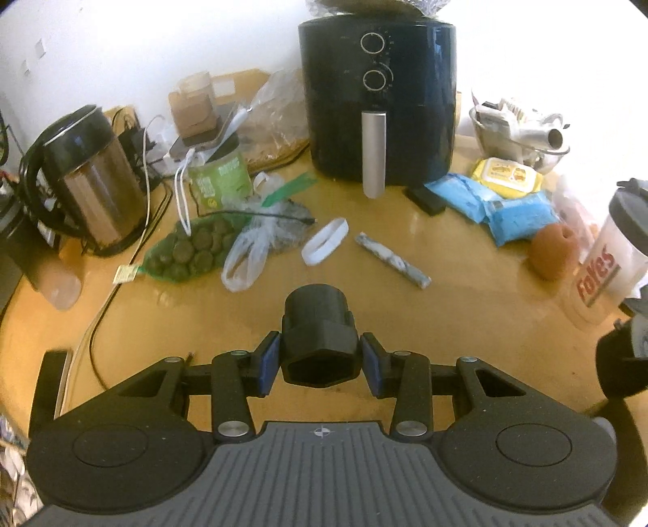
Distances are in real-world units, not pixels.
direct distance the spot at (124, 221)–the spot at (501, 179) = 0.665 meters
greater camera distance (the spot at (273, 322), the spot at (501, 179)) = the spot at (501, 179)
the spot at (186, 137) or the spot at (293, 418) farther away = the spot at (186, 137)
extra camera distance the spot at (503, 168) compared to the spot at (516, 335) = 0.146 meters
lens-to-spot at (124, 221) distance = 0.457 meters
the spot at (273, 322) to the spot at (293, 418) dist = 0.116 meters
